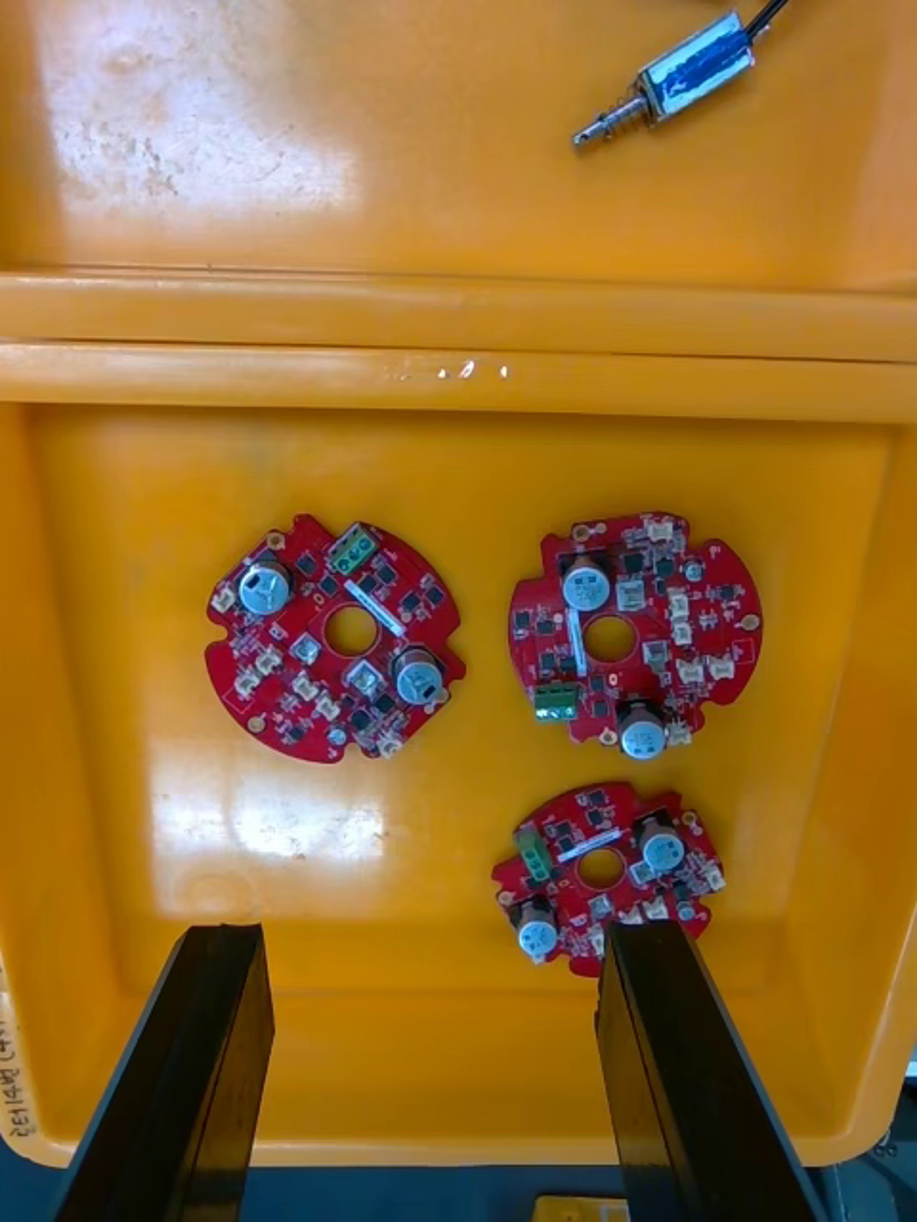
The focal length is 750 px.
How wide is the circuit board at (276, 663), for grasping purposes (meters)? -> 0.091
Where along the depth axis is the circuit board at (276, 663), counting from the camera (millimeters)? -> 273
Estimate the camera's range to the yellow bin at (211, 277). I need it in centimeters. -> 18.4
